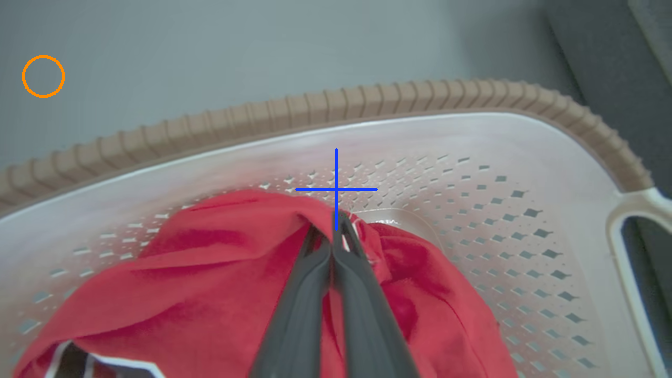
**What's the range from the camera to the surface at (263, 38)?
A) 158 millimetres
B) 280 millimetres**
B)

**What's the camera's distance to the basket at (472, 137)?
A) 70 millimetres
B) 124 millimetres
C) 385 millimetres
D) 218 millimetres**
B)

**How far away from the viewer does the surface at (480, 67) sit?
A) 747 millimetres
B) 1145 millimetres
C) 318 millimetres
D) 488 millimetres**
C)

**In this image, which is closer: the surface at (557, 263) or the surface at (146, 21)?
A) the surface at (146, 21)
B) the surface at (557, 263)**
B)

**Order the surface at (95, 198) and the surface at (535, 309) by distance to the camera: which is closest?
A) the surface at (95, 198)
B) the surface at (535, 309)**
A)

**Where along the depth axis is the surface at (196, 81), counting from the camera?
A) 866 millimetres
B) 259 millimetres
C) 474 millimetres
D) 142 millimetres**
B)

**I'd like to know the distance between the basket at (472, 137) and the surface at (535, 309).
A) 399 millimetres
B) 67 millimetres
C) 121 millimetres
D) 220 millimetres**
C)

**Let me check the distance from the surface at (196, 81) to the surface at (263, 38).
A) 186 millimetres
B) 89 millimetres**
B)

